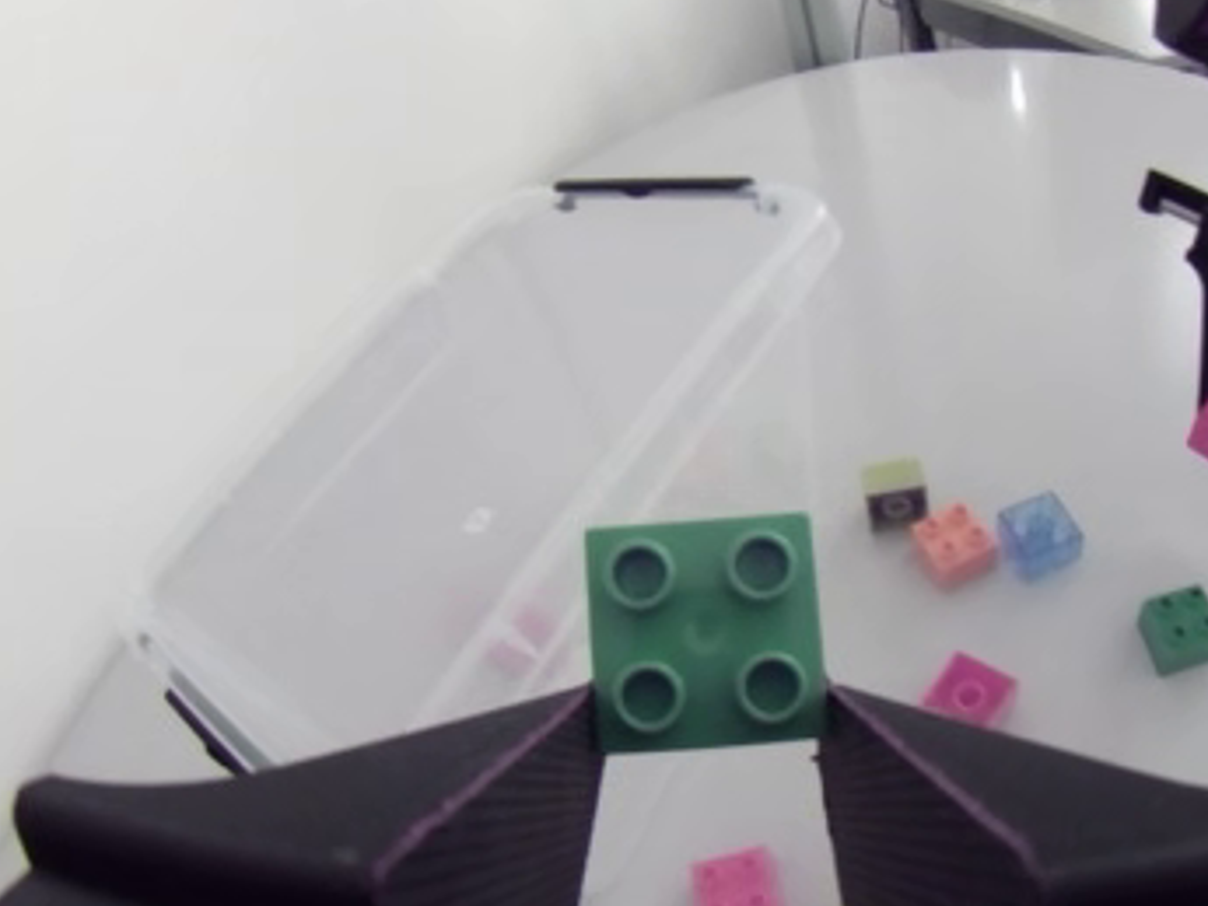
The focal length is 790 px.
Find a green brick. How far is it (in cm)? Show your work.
Position in the image: (698, 634)
Edge pixels: (593, 642), (820, 624)
Apparent span = sqrt((820 - 593)**2 + (642 - 624)**2) = 228 px
Physical span ~ 3.1 cm
Depth = focal length * physical span / apparent span = 790 * 3.1 / 228 = 10.7 cm
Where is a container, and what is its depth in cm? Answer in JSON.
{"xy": [379, 480], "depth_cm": 34.5}
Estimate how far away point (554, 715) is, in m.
0.09
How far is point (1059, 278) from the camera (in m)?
0.50
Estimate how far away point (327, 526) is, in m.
0.32
